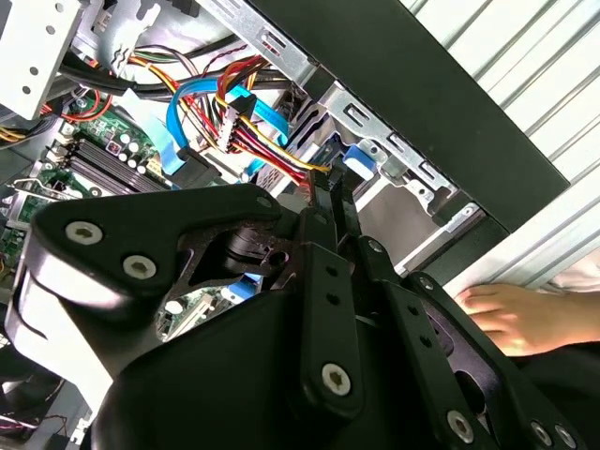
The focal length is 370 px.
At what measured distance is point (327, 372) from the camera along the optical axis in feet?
0.21

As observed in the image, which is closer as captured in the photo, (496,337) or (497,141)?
(497,141)

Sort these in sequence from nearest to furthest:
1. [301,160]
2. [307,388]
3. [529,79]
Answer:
[307,388] < [301,160] < [529,79]

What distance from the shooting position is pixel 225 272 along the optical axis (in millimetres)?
116

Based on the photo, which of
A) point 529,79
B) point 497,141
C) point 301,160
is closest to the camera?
point 497,141

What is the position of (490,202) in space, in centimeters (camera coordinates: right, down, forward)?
(9.5, -1.1, 18.3)

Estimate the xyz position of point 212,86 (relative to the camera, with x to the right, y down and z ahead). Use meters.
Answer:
(-0.045, -0.071, 0.191)

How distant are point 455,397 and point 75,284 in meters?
0.07

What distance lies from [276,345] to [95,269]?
0.04 m

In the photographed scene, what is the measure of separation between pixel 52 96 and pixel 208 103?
0.349ft

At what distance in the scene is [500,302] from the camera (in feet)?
1.40

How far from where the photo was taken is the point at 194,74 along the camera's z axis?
28.2cm

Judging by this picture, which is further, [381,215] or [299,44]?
[381,215]

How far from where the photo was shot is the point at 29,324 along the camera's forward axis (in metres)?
0.08

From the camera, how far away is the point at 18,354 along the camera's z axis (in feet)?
1.12

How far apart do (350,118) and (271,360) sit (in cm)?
12.3

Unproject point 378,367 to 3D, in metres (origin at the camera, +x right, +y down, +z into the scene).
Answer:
(0.017, 0.031, 0.081)

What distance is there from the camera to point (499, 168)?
0.17 meters

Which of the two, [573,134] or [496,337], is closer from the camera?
[573,134]

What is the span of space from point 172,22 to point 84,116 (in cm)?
10.3

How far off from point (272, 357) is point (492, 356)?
66 millimetres

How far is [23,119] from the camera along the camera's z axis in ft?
1.04

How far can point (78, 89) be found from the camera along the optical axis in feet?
0.94
